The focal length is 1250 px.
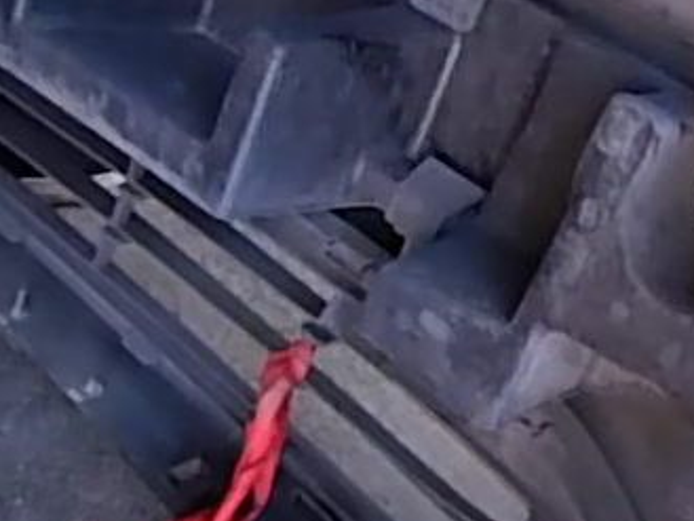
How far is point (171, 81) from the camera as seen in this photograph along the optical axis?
1.823 ft

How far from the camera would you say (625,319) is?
0.387 metres

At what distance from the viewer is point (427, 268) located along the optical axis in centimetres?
44.4

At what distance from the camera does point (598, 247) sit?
38.9cm

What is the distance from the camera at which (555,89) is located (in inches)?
19.32

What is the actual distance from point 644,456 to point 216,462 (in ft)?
0.764

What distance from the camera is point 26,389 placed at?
28.33 inches

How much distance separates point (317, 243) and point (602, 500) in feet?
0.594

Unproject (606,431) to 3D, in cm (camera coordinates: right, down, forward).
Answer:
(10.7, 7.1, 51.4)

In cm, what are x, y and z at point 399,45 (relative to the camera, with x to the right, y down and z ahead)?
(2.2, -8.8, 52.0)

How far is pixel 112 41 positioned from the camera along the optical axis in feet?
1.856

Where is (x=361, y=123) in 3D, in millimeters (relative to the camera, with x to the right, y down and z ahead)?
(6, -57, 527)

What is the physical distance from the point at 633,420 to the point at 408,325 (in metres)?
0.129

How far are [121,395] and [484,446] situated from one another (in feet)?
0.735

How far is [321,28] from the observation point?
1.608 feet

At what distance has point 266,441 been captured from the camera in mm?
575

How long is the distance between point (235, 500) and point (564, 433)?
0.163m
